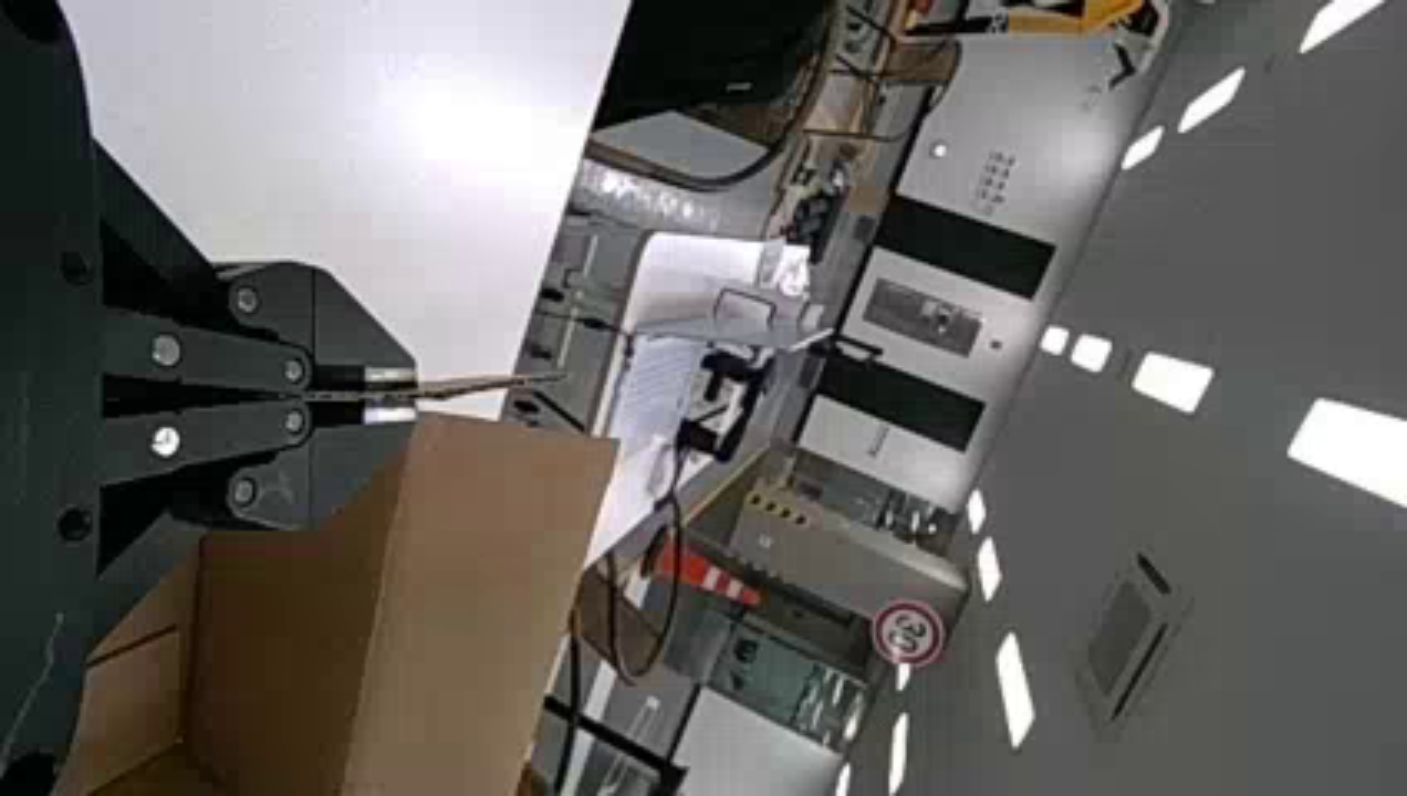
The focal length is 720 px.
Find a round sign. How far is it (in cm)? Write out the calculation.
Location: (910, 635)
Edge pixels: (874, 633), (944, 633)
Size in the image = 944 - 874 = 70 px
Physical size ~ 44.8 cm
Distance from the camera = focal length * physical size / size in the image = 720 * 44.8 / 70 = 460.8 cm
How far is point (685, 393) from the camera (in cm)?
137.7
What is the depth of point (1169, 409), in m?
4.535
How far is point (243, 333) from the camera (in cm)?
13.5
